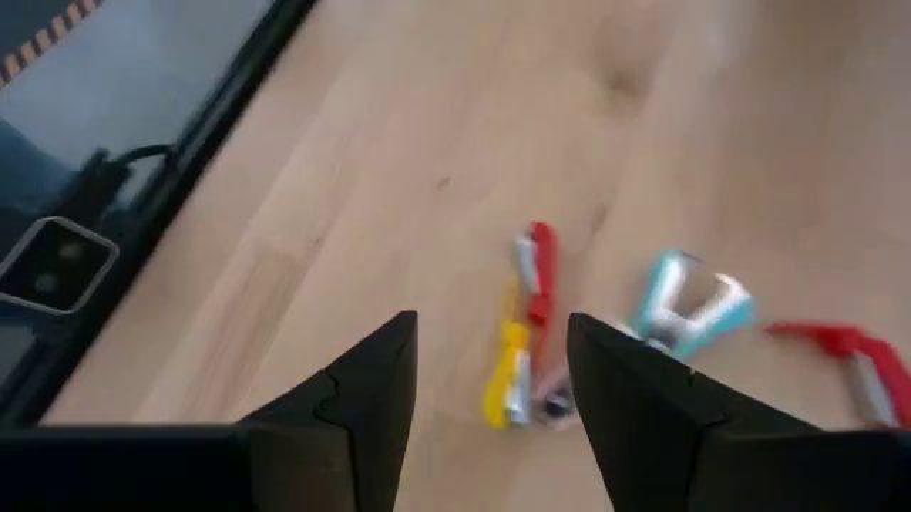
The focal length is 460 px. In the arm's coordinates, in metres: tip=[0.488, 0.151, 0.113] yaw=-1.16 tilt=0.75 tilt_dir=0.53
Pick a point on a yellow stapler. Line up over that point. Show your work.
Yellow stapler: at (507, 379)
Spot straight below the gripper: (503, 388)
Error right in the picture ~ 0.003 m
Error up in the picture ~ 0.004 m
Picture right, in the arm's axes = (cos(yaw), sin(yaw)) = (cos(-1.16), sin(-1.16)) = (0.399, -0.917)
Picture up, in the arm's axes = (-sin(yaw), cos(yaw)) = (0.917, 0.399)
Move = error right * picture right + error up * picture up = 0.003 * (0.399, -0.917) + 0.004 * (0.917, 0.399) = (0.005, -0.001) m
Goal = tip + move = (0.488, 0.151) + (0.005, -0.001) = (0.493, 0.150) m
Length of the move = sqrt(0.005**2 + (-0.001)**2) = 0.005 m
Lined up to begin with (within 0.02 m)? 0.005 < 0.02, so yes
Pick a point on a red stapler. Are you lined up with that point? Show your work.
Red stapler: at (538, 283)
Spot straight below the gripper: (503, 388)
Error right in the picture ~ 0.019 m
Error up in the picture ~ 0.049 m
Picture right, in the arm's axes = (cos(yaw), sin(yaw)) = (cos(-1.16), sin(-1.16)) = (0.399, -0.917)
Picture up, in the arm's axes = (-sin(yaw), cos(yaw)) = (0.917, 0.399)
Move = error right * picture right + error up * picture up = 0.019 * (0.399, -0.917) + 0.049 * (0.917, 0.399) = (0.053, 0.002) m
Goal = tip + move = (0.488, 0.151) + (0.053, 0.002) = (0.541, 0.153) m
Length of the move = sqrt(0.053**2 + 0.002**2) = 0.053 m
Lined up (within 0.02 m)? 0.053 >= 0.02, so no
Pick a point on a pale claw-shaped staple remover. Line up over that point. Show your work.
Pale claw-shaped staple remover: at (693, 330)
Spot straight below the gripper: (503, 388)
Error right in the picture ~ 0.088 m
Error up in the picture ~ 0.024 m
Picture right, in the arm's axes = (cos(yaw), sin(yaw)) = (cos(-1.16), sin(-1.16)) = (0.399, -0.917)
Picture up, in the arm's axes = (-sin(yaw), cos(yaw)) = (0.917, 0.399)
Move = error right * picture right + error up * picture up = 0.088 * (0.399, -0.917) + 0.024 * (0.917, 0.399) = (0.057, -0.071) m
Goal = tip + move = (0.488, 0.151) + (0.057, -0.071) = (0.545, 0.080) m
Length of the move = sqrt(0.057**2 + (-0.071)**2) = 0.091 m
Lined up to begin with (within 0.02 m)? 0.091 >= 0.02, so no
